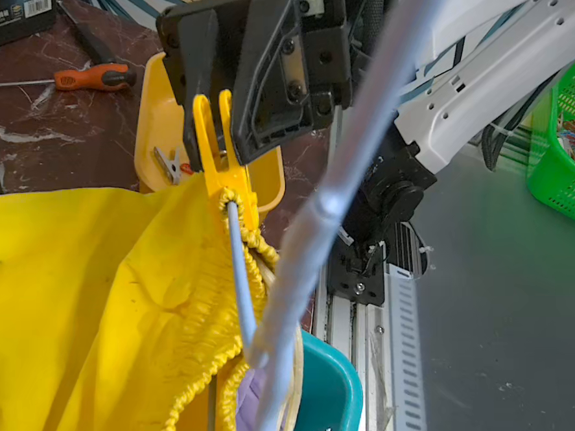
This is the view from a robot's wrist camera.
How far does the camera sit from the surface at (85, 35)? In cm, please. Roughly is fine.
61
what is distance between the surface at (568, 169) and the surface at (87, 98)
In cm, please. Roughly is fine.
72
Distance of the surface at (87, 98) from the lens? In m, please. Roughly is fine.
0.57
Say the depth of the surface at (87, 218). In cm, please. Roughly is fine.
27
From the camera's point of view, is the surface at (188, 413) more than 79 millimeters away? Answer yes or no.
Yes.
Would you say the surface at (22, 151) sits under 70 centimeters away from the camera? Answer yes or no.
Yes.
